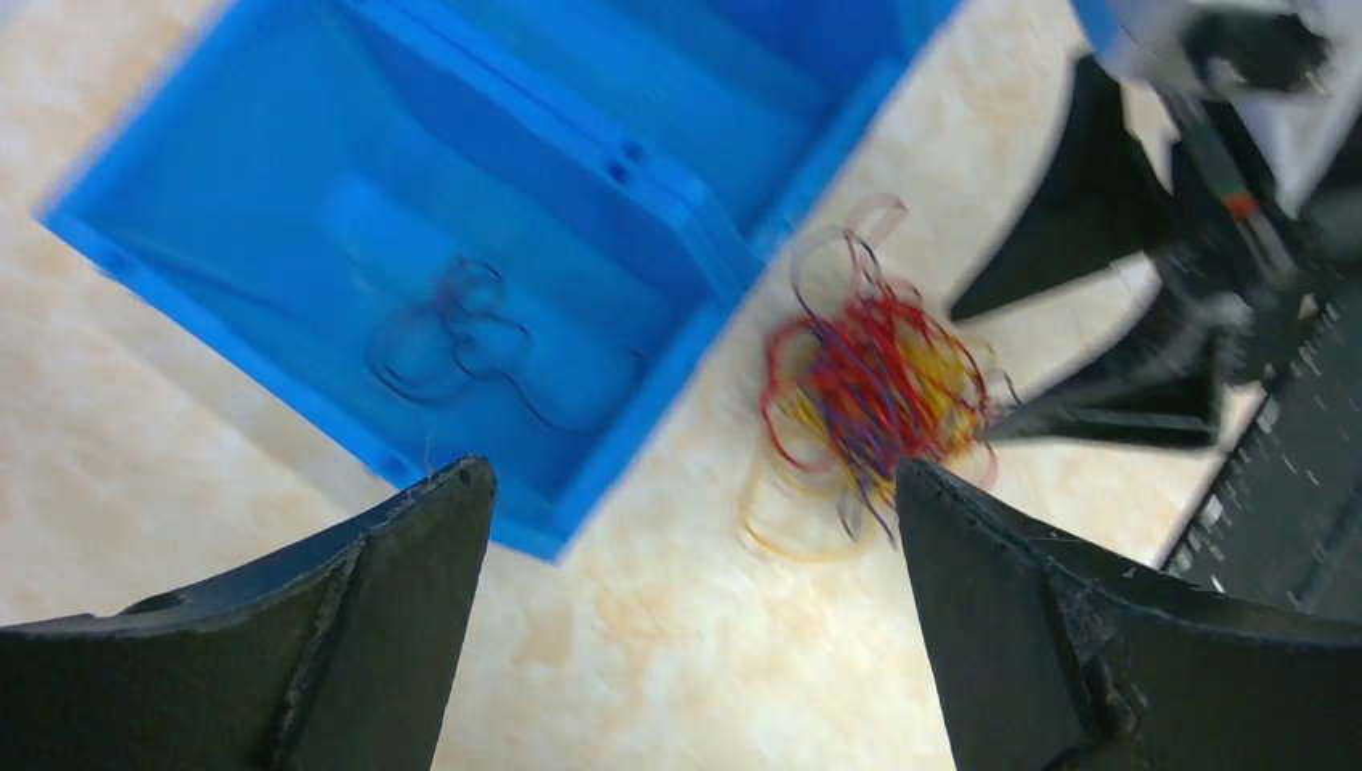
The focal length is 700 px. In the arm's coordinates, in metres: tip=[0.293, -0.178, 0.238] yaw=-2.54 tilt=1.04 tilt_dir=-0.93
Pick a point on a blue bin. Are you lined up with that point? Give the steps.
Blue bin: pixel (452, 201)
Where the gripper would land if lowered vertically: (714, 491)
Error right in the picture ≈ -0.144 m
Error up in the picture ≈ 0.157 m
Picture right, in the arm's axes = (cos(yaw), sin(yaw)) = (cos(-2.54), sin(-2.54)) = (-0.824, -0.566)
Picture up, in the arm's axes = (-sin(yaw), cos(yaw)) = (0.566, -0.824)
Move = error right × picture right + error up × picture up = -0.144 × (-0.824, -0.566) + 0.157 × (0.566, -0.824) = (0.208, -0.048) m
New position = tip + move = (0.293, -0.178) + (0.208, -0.048) = (0.501, -0.226) m
Length of the move = √(0.208² + (-0.048)²) = 0.213 m
Lined up (within 0.02 m)? 0.213 ≥ 0.02, so no
